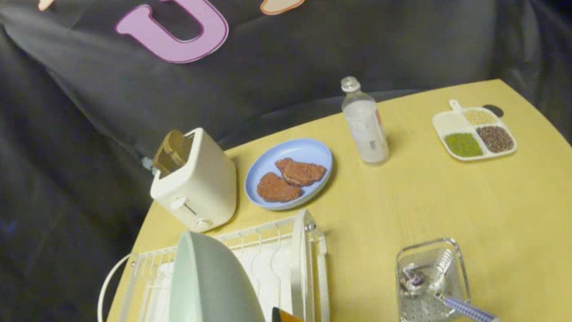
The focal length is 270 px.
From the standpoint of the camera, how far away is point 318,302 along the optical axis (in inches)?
13.45

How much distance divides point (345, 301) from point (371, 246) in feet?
0.349

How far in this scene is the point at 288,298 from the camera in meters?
0.361

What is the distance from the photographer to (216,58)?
2.316ft

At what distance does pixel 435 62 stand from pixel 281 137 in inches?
20.24

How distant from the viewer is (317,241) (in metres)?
0.419

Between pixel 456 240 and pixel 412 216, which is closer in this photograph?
pixel 456 240

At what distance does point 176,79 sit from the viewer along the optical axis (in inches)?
29.46

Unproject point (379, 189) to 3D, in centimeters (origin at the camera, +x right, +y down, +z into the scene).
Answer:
(16.9, 5.3, 45.8)

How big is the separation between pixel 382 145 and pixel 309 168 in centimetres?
16.2

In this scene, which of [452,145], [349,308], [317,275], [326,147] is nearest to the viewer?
[349,308]

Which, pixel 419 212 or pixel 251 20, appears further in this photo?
pixel 251 20

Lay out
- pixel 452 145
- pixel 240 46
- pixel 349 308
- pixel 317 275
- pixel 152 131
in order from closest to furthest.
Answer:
pixel 349 308 → pixel 317 275 → pixel 452 145 → pixel 240 46 → pixel 152 131

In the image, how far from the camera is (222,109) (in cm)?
85.0

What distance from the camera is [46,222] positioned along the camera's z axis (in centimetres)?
54.4

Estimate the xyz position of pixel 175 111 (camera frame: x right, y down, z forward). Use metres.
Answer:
(-0.364, -0.206, 0.838)

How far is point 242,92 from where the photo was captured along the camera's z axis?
2.639 feet

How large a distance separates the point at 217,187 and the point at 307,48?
493 mm

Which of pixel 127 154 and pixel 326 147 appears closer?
pixel 326 147

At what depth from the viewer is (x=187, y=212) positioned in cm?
50.7

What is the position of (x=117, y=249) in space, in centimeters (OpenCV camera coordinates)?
(-59.2, 33.2, 74.5)

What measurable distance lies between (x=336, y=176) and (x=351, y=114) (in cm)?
15.6

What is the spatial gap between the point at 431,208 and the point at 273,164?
1.209 ft
